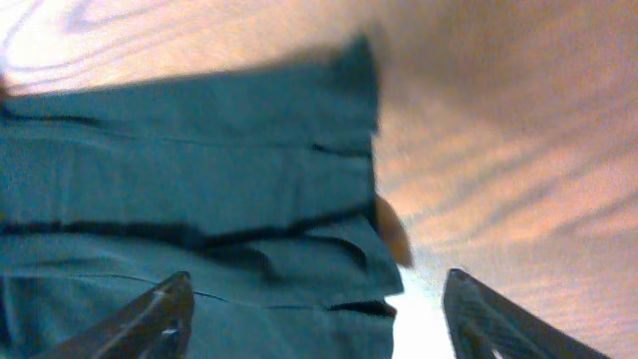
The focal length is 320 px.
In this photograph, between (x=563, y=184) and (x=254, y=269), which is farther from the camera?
(x=254, y=269)

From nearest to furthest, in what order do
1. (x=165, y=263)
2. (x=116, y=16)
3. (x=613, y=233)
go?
(x=613, y=233)
(x=165, y=263)
(x=116, y=16)

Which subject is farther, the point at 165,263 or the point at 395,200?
the point at 165,263

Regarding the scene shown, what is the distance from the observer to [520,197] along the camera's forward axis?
181mm

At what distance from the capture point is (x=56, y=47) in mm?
303

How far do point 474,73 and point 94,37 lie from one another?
1.031 feet

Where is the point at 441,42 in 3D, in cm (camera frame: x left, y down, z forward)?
(-7.5, -8.2, 19.3)

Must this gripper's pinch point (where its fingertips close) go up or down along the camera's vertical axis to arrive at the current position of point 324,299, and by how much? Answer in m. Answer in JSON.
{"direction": "down", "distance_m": 0.039}

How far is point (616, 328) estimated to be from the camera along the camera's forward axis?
169 mm

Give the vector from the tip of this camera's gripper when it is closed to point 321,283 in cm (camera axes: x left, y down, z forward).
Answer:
(-0.4, 3.0, 10.3)

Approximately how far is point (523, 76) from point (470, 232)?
94 mm

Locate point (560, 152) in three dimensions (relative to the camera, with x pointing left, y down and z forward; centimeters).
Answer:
(-13.3, -1.4, 17.5)

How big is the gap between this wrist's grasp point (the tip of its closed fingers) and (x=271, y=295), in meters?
0.12

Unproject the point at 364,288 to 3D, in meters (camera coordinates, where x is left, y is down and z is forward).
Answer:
(-0.029, 0.066, 0.192)

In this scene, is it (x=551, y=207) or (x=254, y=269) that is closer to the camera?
(x=551, y=207)

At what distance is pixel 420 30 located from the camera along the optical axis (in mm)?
197

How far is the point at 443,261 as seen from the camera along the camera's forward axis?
196mm

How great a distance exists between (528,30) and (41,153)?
41.5 centimetres

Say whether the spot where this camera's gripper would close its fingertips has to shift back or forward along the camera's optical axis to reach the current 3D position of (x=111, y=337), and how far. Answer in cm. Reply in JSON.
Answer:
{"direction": "back", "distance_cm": 3.4}

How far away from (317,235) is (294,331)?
62 mm

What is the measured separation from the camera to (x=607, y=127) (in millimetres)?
168

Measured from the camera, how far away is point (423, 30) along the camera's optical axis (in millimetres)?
196

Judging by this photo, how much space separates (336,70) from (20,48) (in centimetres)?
33.1

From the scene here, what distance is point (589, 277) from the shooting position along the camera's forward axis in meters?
0.17

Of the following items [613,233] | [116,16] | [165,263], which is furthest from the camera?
[116,16]

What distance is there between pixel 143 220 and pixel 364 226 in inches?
7.53

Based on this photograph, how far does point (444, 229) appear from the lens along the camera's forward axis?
195 millimetres
